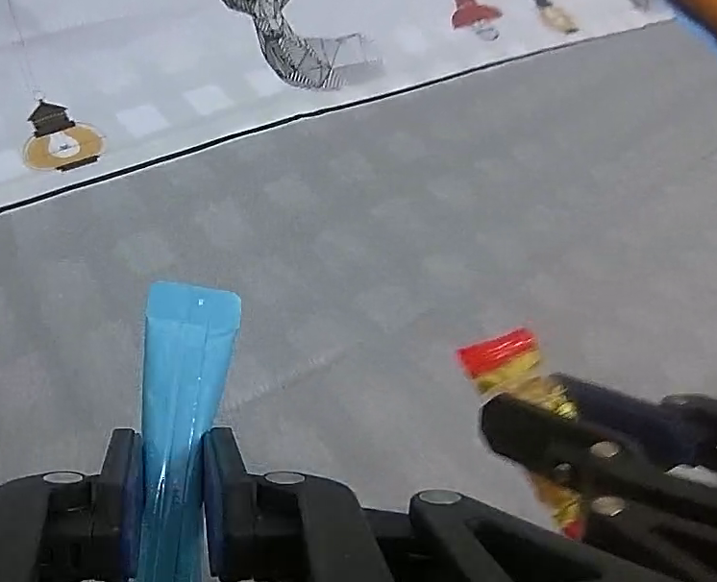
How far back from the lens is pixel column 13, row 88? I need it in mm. 502
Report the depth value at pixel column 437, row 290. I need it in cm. 51.1
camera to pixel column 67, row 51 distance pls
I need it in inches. 20.7
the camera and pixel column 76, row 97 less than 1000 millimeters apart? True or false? True.
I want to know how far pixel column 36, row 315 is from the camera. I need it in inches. 16.3
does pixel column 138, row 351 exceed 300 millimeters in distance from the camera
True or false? True.
